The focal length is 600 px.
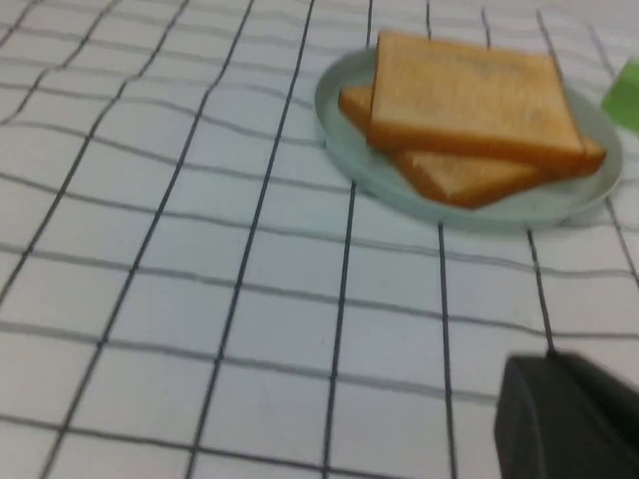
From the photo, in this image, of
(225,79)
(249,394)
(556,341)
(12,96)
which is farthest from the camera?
(225,79)

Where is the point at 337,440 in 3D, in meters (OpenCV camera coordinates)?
(0.007, 0.076, 0.226)

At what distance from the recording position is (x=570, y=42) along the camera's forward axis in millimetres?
500

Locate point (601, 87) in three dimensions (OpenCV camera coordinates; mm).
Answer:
(209, -113, 454)

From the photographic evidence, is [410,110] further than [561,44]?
No

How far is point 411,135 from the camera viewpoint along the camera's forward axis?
0.324m

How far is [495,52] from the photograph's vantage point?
0.398 metres

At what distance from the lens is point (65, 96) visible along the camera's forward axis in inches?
14.03

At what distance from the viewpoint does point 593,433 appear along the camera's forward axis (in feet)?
0.297

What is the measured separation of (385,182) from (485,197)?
54mm

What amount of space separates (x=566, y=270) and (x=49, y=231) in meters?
0.253

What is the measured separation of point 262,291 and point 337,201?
0.250 feet

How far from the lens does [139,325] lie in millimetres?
251

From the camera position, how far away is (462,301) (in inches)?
11.17

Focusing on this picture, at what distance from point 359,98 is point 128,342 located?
0.674 feet

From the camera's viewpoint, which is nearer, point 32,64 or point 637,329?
point 637,329

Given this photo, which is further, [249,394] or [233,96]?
[233,96]

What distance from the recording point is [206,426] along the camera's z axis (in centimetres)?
22.3

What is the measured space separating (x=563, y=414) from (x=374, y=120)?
248 millimetres

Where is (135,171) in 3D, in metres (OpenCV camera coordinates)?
(-0.098, -0.036, 0.319)

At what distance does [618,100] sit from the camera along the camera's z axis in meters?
0.404

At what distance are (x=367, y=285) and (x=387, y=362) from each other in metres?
0.042

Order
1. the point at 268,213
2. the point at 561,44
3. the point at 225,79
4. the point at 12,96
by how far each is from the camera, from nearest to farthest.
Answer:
the point at 268,213 → the point at 12,96 → the point at 225,79 → the point at 561,44
